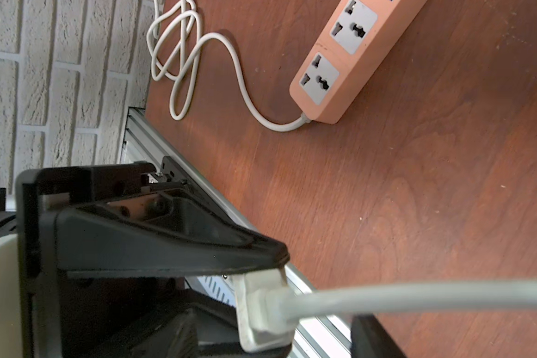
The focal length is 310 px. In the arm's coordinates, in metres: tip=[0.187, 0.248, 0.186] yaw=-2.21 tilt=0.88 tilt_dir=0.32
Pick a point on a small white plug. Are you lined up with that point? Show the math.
Small white plug: at (262, 316)
Spot straight below the gripper: (292, 328)
Error right in the picture ≈ -0.007 m
Error up in the picture ≈ 0.002 m
Picture right, in the arm's axes = (cos(yaw), sin(yaw)) = (cos(-2.21), sin(-2.21)) = (-0.597, -0.803)
Picture up, in the arm's axes = (-sin(yaw), cos(yaw)) = (0.803, -0.597)
Move = error right × picture right + error up × picture up = -0.007 × (-0.597, -0.803) + 0.002 × (0.803, -0.597) = (0.006, 0.004) m
Target = tip + move = (0.187, 0.248) + (0.006, 0.004) = (0.193, 0.252) m
Distance to move = √(0.006² + 0.004²) = 0.007 m
Lined up (within 0.02 m)? 0.007 < 0.02, so yes
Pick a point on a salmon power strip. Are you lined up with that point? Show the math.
Salmon power strip: at (370, 27)
Spot straight below the gripper: (292, 328)
Error right in the picture ≈ -0.057 m (measured parallel to the ground, though from here the point appears right of the landing spot)
Error up in the picture ≈ 0.145 m
Picture right, in the arm's axes = (cos(yaw), sin(yaw)) = (cos(-2.21), sin(-2.21)) = (-0.597, -0.803)
Picture up, in the arm's axes = (-sin(yaw), cos(yaw)) = (0.803, -0.597)
Move = error right × picture right + error up × picture up = -0.057 × (-0.597, -0.803) + 0.145 × (0.803, -0.597) = (0.150, -0.041) m
Target = tip + move = (0.187, 0.248) + (0.150, -0.041) = (0.337, 0.207) m
Distance to move = √(0.150² + (-0.041)²) = 0.156 m
Lined up (within 0.02 m)? 0.156 ≥ 0.02, so no
